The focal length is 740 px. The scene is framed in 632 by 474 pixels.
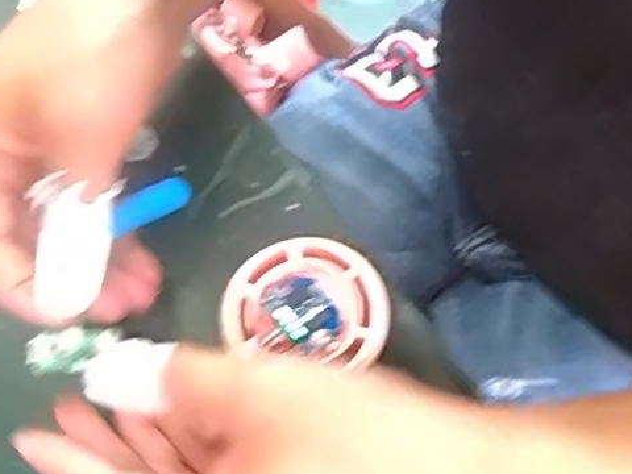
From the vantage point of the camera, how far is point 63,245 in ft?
0.881

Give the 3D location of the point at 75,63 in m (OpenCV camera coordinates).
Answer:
(-0.081, -0.058, 0.249)

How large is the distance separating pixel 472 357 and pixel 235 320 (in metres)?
0.220

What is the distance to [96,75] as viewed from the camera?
0.249m

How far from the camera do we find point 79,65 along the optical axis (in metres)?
0.249

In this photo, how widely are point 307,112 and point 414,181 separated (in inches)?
3.05

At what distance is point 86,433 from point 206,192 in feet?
0.389

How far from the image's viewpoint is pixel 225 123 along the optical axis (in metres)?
0.342

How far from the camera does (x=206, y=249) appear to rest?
0.322 m

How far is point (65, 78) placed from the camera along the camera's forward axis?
0.812ft

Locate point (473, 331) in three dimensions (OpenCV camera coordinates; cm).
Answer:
(9.5, 5.7, 44.8)

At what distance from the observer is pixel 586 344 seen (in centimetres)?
41.9

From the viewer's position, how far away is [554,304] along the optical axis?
1.420ft

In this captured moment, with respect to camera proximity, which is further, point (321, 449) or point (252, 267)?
point (252, 267)

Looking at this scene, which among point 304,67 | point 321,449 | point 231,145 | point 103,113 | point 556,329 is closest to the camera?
point 321,449

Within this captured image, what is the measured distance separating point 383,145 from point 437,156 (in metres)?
0.034

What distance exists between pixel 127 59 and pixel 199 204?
3.42 inches

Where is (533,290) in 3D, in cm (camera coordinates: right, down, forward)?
(12.9, 3.2, 44.2)

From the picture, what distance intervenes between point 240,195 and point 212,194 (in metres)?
0.012

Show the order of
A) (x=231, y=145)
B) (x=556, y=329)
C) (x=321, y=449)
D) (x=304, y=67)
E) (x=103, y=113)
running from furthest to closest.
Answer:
(x=304, y=67)
(x=556, y=329)
(x=231, y=145)
(x=103, y=113)
(x=321, y=449)

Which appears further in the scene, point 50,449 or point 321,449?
point 50,449

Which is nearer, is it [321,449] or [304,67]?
[321,449]

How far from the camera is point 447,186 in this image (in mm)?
460
